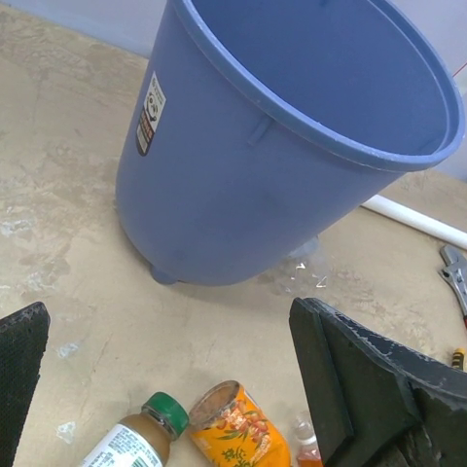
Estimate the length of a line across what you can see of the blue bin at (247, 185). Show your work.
Real size ≈ 26.0 cm
Opposite edges: (125, 143), (460, 143)
Apparent size = 460 - 125 = 335 px
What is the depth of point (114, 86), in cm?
57.8
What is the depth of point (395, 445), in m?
0.080
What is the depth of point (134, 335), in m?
0.415
